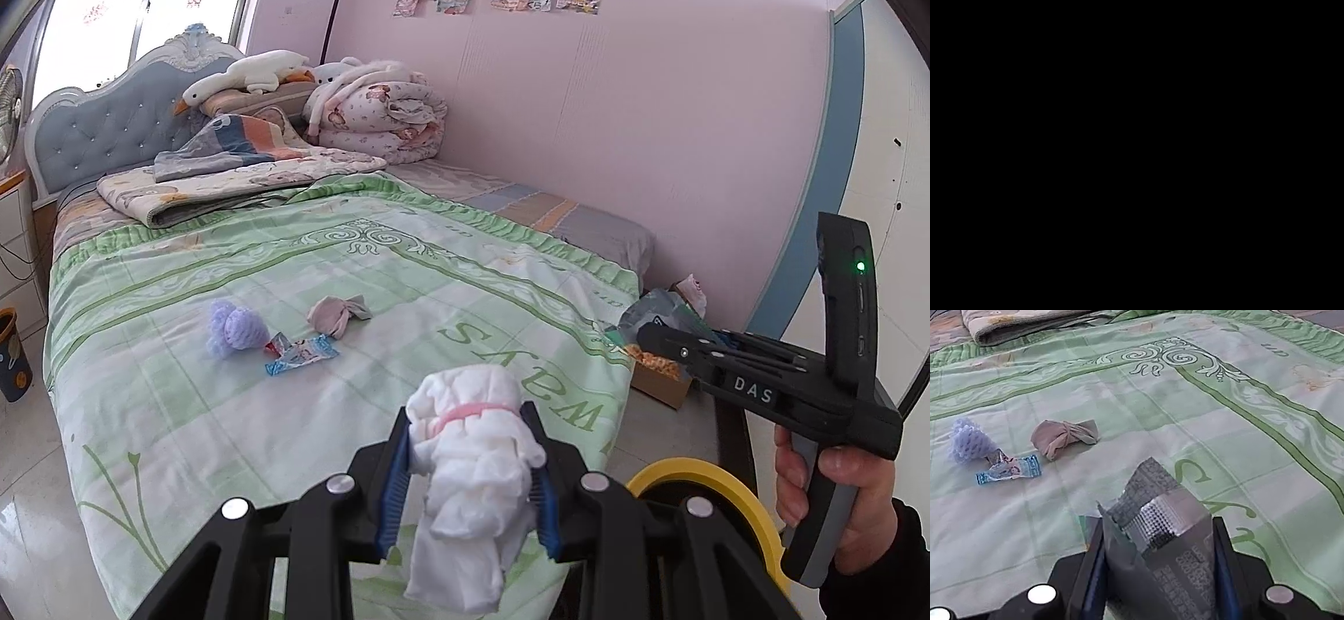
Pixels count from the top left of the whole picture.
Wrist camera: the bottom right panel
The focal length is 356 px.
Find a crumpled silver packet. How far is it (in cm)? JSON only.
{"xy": [1165, 570], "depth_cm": 8.7}
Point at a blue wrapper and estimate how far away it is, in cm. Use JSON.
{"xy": [1008, 472], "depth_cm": 39.8}
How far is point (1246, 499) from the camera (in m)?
0.35
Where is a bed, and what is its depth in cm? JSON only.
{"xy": [1218, 421], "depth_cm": 47.0}
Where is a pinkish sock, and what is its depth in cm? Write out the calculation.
Pixel: (1062, 437)
Opposite edges: (1033, 445), (1094, 422)
Apparent size = √((1094 − 1033)² + (445 − 422)²) = 65 px
Real size ≈ 8.4 cm
Distance from the camera = focal length × real size / apparent size = 356 × 8.4 / 65 = 46.0 cm
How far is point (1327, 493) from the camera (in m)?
0.35
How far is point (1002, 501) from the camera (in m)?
0.36
